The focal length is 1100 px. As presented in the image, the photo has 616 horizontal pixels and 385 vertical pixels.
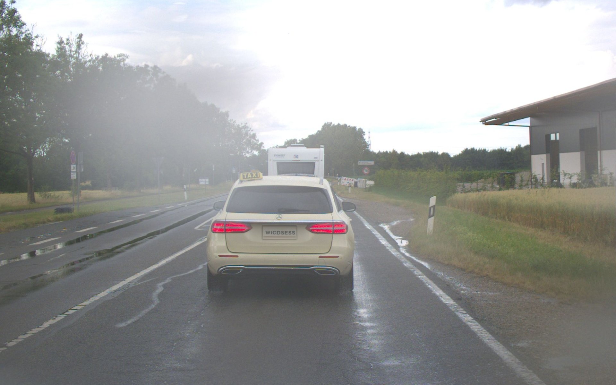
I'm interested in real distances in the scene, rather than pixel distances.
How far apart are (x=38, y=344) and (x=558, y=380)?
4538 mm

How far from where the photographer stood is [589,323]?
1166 centimetres

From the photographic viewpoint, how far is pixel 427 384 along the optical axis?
7.95 metres

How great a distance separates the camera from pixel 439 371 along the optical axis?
8.50m

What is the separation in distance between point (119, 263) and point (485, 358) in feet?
35.3

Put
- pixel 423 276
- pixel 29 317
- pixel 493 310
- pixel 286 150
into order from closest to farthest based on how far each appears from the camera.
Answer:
pixel 29 317 → pixel 493 310 → pixel 423 276 → pixel 286 150

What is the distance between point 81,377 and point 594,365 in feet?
13.5

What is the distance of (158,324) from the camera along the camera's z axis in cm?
1100

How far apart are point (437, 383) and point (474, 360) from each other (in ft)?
2.94

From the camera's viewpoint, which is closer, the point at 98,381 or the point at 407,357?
the point at 98,381

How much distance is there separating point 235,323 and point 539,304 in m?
4.14

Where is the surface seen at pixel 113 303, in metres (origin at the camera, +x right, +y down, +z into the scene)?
(-2.22, 1.32, 12.66)

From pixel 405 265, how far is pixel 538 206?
1700 centimetres

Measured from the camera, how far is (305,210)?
12842 mm

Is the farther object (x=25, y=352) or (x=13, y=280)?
(x=13, y=280)

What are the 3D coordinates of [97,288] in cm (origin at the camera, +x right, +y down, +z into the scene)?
(-281, 134, 1482)

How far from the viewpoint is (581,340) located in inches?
405

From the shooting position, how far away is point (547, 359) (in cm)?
939

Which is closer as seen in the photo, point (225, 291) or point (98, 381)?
point (98, 381)

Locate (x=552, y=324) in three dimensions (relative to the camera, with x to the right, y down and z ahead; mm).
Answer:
(2630, 1434, 11702)

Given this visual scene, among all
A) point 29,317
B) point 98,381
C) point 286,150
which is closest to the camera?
point 98,381

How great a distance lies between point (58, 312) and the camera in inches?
475

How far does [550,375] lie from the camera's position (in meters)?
8.49
